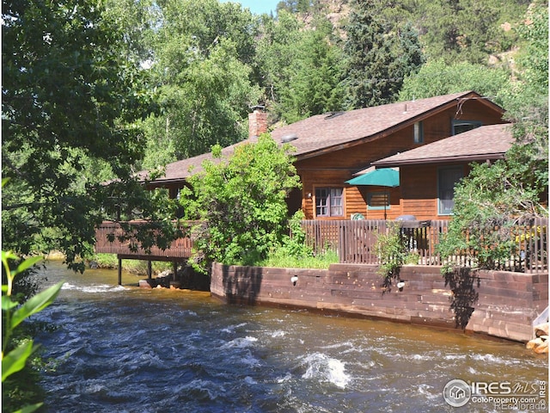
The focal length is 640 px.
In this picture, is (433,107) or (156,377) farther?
(433,107)

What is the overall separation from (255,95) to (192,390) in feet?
130

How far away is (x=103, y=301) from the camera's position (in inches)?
885

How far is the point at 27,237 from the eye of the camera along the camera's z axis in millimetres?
11109

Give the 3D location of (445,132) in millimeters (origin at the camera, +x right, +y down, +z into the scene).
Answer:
(7415, -3231, 27656)

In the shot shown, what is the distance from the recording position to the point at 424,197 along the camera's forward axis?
72.0 ft

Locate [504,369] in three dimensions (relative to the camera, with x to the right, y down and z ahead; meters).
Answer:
(4.17, 2.95, 11.54)

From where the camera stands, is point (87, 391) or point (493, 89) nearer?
point (87, 391)

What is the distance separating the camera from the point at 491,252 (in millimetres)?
14070

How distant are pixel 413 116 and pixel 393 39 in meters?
35.8

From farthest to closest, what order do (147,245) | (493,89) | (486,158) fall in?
(493,89), (486,158), (147,245)

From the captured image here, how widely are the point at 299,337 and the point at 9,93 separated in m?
8.34

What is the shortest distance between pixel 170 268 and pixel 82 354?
16.0m

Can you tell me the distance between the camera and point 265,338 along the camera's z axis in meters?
15.0

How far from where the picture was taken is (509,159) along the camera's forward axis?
47.9 ft

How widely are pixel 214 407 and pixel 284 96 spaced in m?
53.4

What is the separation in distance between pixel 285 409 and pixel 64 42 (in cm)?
750

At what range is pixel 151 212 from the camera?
13.4 meters

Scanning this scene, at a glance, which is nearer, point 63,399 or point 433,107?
point 63,399

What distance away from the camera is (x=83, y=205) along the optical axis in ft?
36.9

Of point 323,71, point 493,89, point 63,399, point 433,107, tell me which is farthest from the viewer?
point 323,71

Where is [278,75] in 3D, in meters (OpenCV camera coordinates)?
(0.42, -14.38, 69.81)

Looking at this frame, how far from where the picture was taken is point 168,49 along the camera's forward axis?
125 feet
